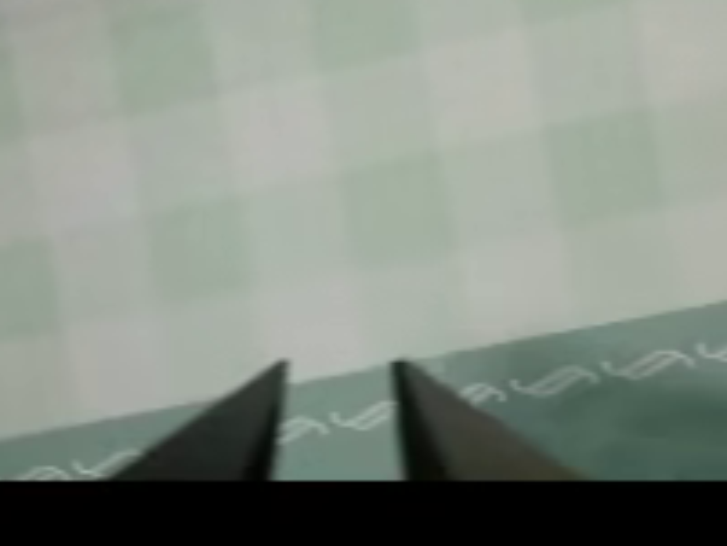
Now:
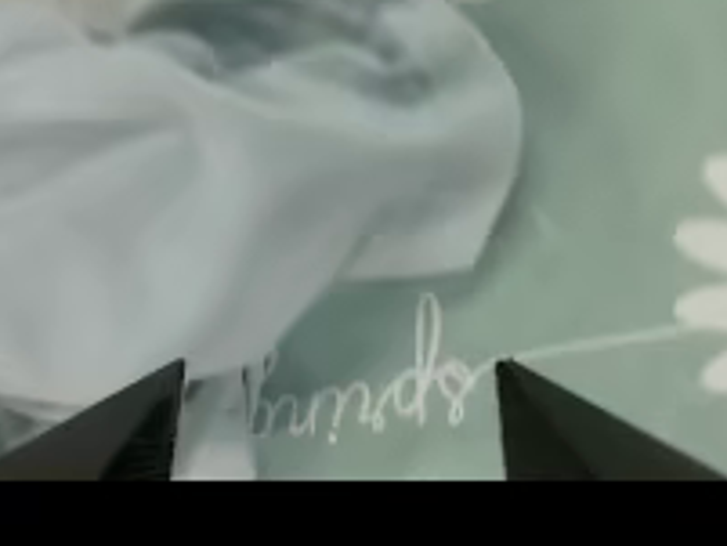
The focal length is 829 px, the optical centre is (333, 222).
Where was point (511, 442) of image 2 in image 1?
on the gripper
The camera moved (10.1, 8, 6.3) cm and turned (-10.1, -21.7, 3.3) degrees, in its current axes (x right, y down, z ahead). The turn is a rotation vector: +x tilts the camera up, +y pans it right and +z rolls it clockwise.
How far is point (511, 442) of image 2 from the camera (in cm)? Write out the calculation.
Match in image 1: it moves with the camera, so can't triangulate
Depth ≈ 18.5 cm
